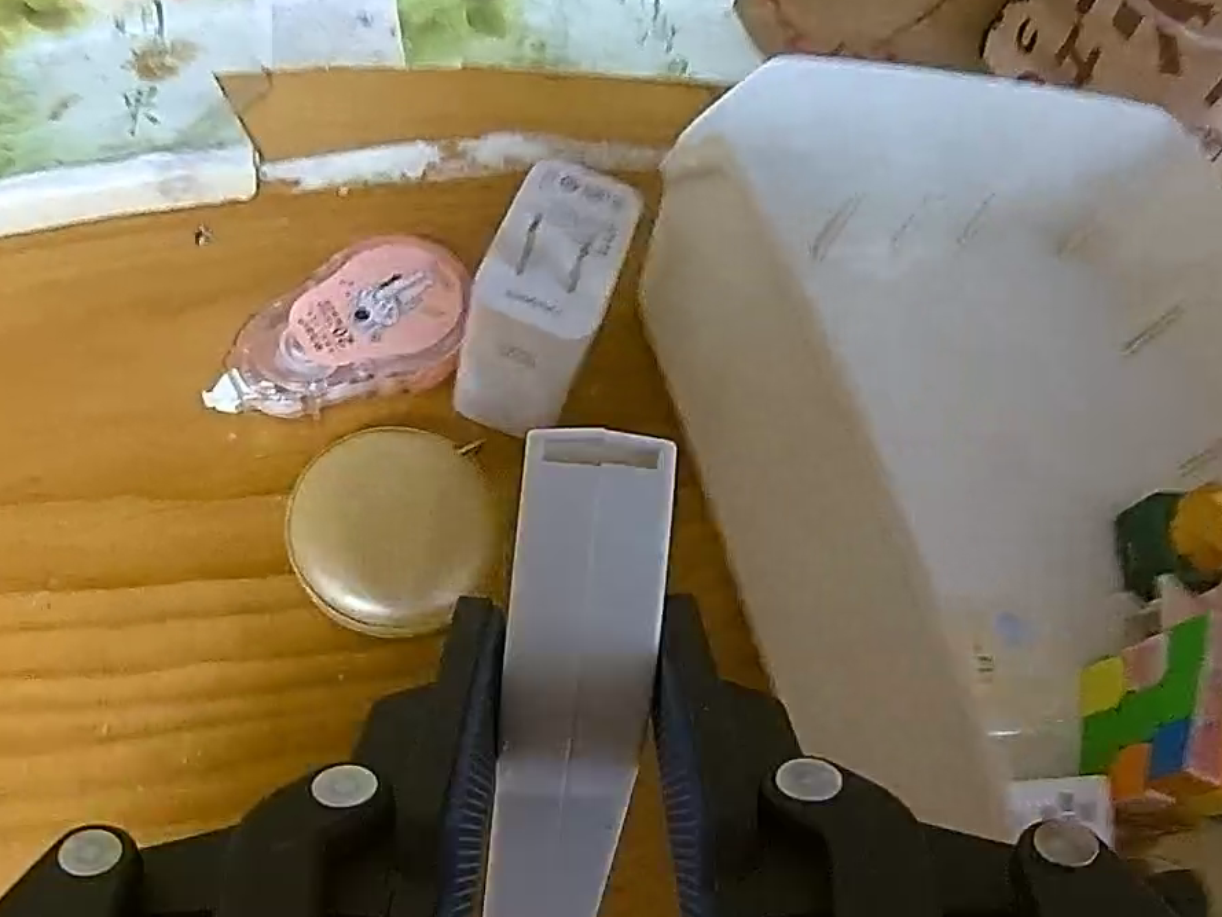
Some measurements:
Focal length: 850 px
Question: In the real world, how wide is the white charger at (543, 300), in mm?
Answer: 32 millimeters

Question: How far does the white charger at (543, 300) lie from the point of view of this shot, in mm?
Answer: 198 millimeters

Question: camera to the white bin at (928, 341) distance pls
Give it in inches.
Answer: 11.5 inches

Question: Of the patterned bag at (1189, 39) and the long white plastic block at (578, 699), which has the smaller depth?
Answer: the long white plastic block

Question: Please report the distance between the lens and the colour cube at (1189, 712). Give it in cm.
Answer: 18.4 centimeters

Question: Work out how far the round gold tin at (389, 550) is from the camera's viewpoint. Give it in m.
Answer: 0.201 meters

